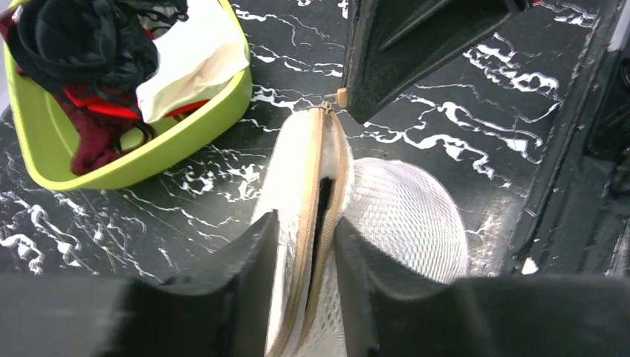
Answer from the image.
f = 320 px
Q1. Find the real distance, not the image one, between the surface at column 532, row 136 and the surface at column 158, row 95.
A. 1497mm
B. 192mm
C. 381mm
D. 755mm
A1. C.

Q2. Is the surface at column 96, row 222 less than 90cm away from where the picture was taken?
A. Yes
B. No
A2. A.

